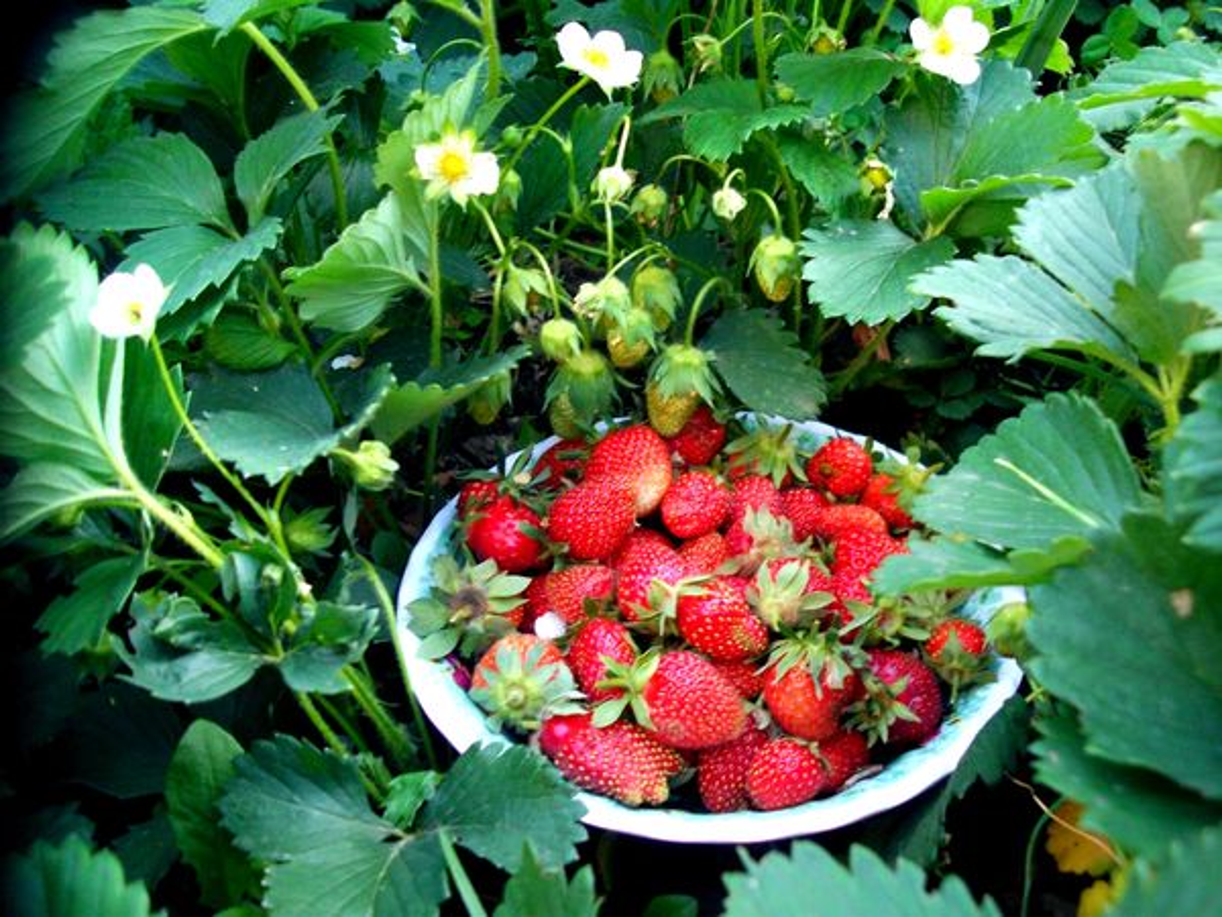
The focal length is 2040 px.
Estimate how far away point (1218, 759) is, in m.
0.439
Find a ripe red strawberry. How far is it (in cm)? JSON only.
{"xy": [612, 759], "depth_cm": 57.3}
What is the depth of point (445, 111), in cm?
59.3
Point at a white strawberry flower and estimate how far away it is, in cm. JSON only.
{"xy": [599, 58], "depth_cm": 63.6}
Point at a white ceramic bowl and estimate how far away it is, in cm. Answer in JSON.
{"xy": [693, 822], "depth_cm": 56.6}
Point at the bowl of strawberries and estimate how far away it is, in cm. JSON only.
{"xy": [699, 628], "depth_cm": 59.1}
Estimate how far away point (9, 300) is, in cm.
50.4
